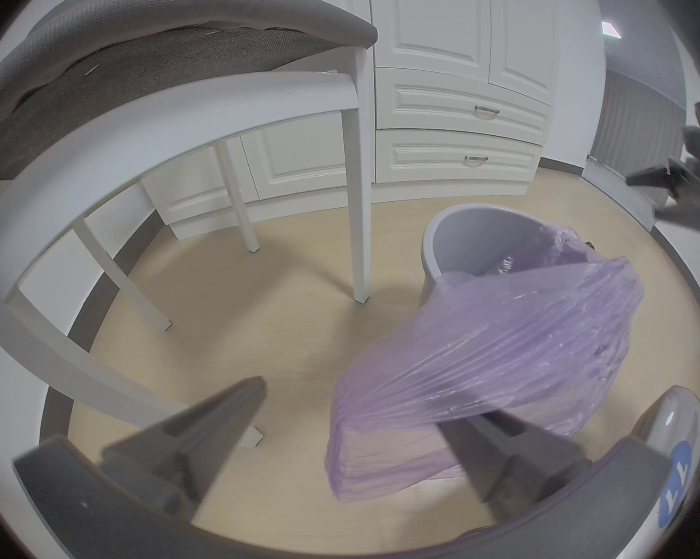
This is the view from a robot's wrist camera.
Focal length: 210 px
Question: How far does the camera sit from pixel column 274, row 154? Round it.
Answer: The camera is 54 centimetres from pixel column 274, row 154.

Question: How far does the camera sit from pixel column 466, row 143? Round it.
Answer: The camera is 60 centimetres from pixel column 466, row 143.

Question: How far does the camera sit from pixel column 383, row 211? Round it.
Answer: The camera is 70 centimetres from pixel column 383, row 211.

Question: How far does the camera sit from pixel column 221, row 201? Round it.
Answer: The camera is 60 centimetres from pixel column 221, row 201.

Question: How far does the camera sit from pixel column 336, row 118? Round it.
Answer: The camera is 50 centimetres from pixel column 336, row 118.

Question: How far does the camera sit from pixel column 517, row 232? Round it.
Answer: The camera is 24 centimetres from pixel column 517, row 232.

